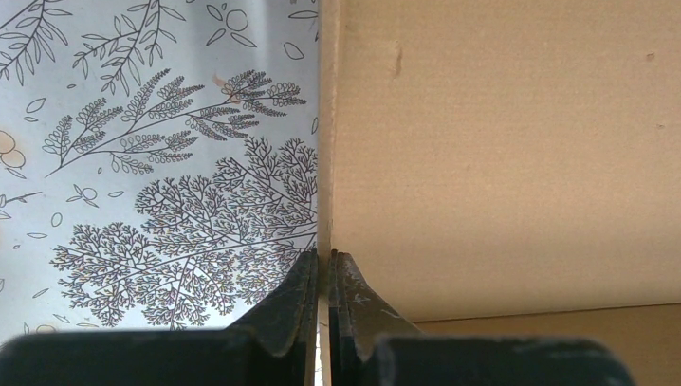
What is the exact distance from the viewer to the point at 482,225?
20.9 cm

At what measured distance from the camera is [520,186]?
20.3 centimetres

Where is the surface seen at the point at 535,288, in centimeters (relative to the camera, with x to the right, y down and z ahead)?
(11.0, 5.4, 22.7)

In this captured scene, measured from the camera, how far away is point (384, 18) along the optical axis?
16.4 centimetres

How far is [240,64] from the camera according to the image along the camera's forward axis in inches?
6.47

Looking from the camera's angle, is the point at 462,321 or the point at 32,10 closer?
the point at 32,10

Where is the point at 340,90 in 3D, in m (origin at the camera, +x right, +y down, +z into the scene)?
(0.000, -0.043, 0.173)

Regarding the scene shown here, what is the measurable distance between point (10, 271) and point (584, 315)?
300 mm

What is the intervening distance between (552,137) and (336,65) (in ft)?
0.365

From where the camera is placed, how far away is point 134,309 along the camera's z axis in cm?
20.0

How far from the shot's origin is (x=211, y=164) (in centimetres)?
17.8

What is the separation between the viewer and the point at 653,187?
0.700 feet

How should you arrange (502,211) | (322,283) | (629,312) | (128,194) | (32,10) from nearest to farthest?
(322,283), (32,10), (128,194), (502,211), (629,312)

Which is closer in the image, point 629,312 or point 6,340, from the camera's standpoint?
point 6,340

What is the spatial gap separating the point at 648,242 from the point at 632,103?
84 mm

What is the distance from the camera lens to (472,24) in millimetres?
170

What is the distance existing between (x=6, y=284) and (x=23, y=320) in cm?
2.1

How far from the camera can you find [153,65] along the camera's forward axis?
6.27 inches

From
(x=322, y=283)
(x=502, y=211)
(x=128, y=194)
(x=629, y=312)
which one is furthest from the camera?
(x=629, y=312)

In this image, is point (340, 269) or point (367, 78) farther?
point (367, 78)

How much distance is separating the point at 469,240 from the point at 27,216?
0.681 ft

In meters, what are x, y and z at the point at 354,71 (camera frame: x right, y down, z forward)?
(0.006, -0.050, 0.171)

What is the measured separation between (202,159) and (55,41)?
0.220 ft
